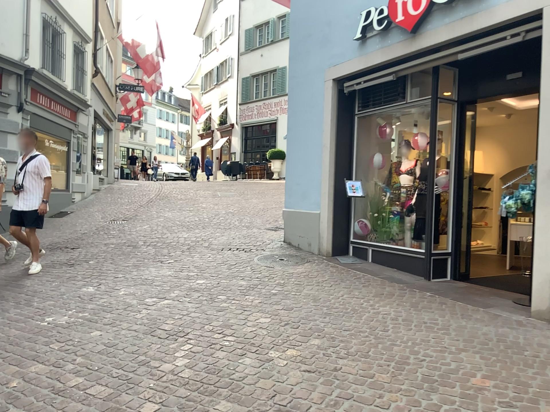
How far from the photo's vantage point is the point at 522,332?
355 cm

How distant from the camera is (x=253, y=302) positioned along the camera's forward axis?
14.6ft

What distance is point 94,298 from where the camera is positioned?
4738 mm

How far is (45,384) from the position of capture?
2854 millimetres

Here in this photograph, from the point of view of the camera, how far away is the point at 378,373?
285 centimetres

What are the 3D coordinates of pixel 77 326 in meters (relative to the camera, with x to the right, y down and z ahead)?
(-1.65, 1.03, 3.91)

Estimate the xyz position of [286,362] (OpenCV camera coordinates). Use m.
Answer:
(0.10, 1.04, 3.04)

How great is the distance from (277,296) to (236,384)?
1.92 m

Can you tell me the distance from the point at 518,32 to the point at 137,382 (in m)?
4.28

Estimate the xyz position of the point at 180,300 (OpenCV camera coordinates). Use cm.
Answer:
(-90, 94, 455)

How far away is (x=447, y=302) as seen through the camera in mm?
4445

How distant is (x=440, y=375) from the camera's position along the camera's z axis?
2799 millimetres

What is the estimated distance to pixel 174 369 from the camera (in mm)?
3002

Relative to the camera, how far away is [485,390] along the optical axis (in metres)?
2.59
